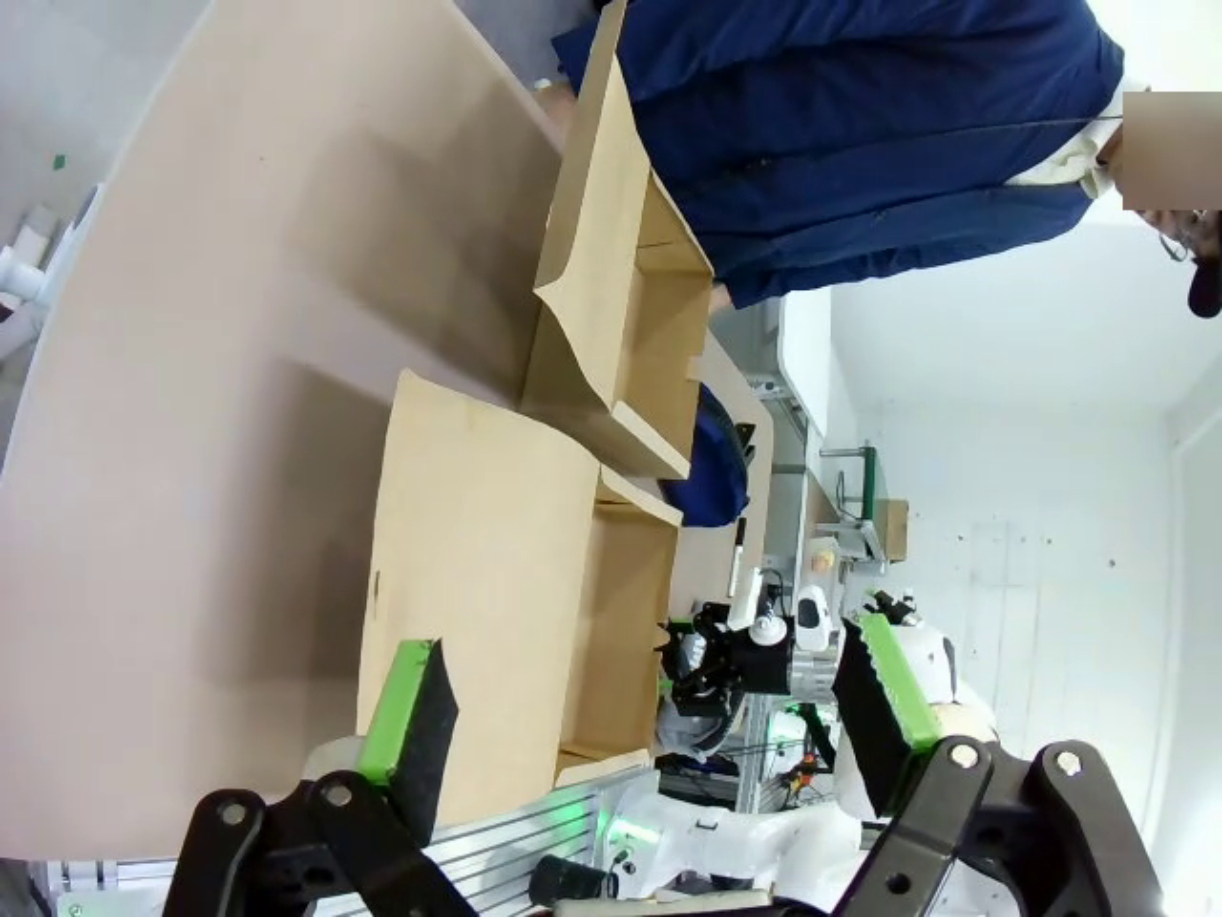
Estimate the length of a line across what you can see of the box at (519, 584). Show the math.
Actual size ≈ 24.6 cm
Edge pixels: (491, 815), (539, 422)
Apparent size = √((539 − 491)² + (815 − 422)²) = 396 px
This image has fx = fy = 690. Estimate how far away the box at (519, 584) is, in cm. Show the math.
Distance = focal length × actual size / apparent size = 690 × 24.6 / 396 = 42.9 cm
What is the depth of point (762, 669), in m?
0.711
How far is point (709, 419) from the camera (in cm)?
81.7
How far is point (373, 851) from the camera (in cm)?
8.2
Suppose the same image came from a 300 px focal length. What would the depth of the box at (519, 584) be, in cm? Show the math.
Distance = focal length × actual size / apparent size = 300 × 24.6 / 396 = 18.6 cm
